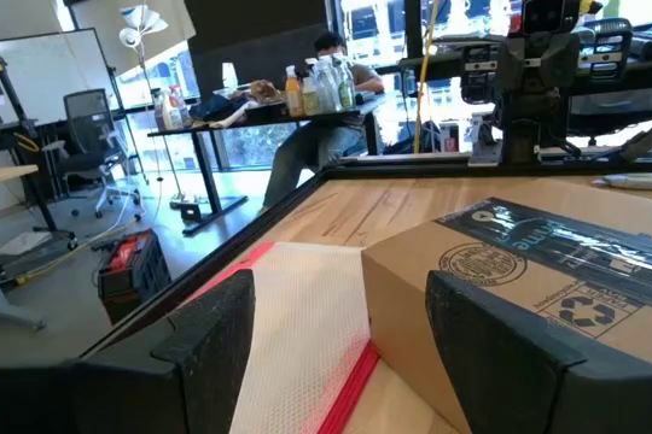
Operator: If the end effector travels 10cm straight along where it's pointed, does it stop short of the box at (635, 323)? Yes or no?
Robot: No.
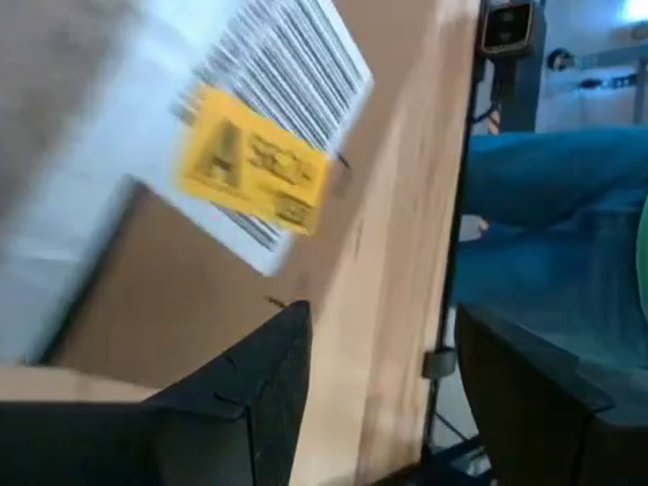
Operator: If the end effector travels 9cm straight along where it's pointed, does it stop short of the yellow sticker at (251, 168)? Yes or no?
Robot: Yes.
